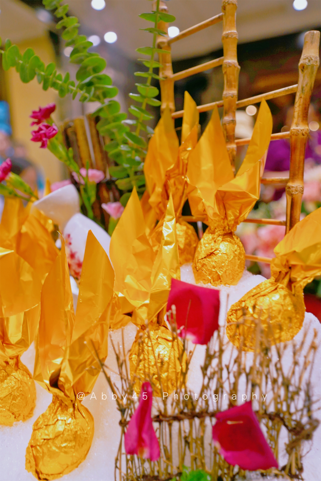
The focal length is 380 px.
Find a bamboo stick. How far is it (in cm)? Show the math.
Location: (243, 101)
Edge pixels: (171, 115), (297, 89)
Apparent size = √((297 - 171)² + (115 - 89)²) = 129 px
Physical size ≈ 10.3 cm
Depth = focal length · physical size / apparent size = 380 · 10.3 / 129 = 30.3 cm
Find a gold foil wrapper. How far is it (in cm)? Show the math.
Location: (265, 316)
Edge pixels: (227, 335), (302, 297)
Apparent size = √((302 - 227)² + (335 - 297)²) = 84 px
Physical size ≈ 5.3 cm
Depth = focal length · physical size / apparent size = 380 · 5.3 / 84 = 24.0 cm
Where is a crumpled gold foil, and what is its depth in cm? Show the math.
Location: (224, 196)
Edge pixels: (212, 284), (263, 101)
Apparent size = √((263 - 212)² + (284 - 101)²) = 190 px
Physical size ≈ 14.7 cm
Depth = focal length · physical size / apparent size = 380 · 14.7 / 190 = 29.4 cm
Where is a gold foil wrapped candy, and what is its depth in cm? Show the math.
Location: (70, 361)
Edge pixels: (52, 479), (89, 233)
Apparent size = √((89 - 52)² + (479 - 233)²) = 249 px
Physical size ≈ 15.4 cm
Depth = focal length · physical size / apparent size = 380 · 15.4 / 249 = 23.5 cm
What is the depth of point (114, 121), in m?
0.353
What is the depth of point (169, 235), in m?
0.245
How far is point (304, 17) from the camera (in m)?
0.287
